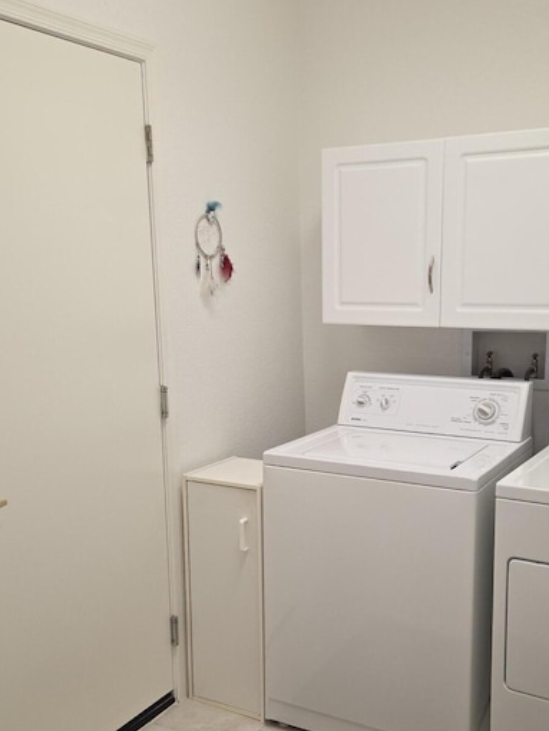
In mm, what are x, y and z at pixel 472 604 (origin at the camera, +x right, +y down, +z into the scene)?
(542, 655, 2156)

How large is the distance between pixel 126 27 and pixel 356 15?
41.9 inches

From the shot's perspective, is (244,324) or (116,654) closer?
(116,654)

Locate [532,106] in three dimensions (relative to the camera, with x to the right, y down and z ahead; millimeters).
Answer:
(893, -891, 2820)

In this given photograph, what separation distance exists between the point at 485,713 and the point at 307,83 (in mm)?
2417

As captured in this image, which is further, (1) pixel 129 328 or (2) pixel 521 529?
(1) pixel 129 328

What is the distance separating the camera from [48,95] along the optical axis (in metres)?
2.18

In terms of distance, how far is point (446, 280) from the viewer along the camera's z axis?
2652mm

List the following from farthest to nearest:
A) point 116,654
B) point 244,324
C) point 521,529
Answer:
1. point 244,324
2. point 116,654
3. point 521,529

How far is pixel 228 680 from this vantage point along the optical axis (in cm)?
267

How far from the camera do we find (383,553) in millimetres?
2285

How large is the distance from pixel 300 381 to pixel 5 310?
5.09 feet

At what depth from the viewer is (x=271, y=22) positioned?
10.3 feet

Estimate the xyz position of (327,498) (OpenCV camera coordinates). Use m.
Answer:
(0.16, 0.39, 2.37)

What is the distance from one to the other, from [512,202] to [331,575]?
4.19 ft

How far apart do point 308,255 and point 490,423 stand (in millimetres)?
1115

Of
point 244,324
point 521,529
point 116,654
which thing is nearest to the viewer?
point 521,529

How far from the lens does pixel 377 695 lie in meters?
2.35

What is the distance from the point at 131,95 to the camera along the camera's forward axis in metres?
2.45

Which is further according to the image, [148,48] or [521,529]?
[148,48]

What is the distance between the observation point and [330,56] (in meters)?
3.22

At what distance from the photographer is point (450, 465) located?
2.29 m

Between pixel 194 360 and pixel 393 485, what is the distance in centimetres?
87
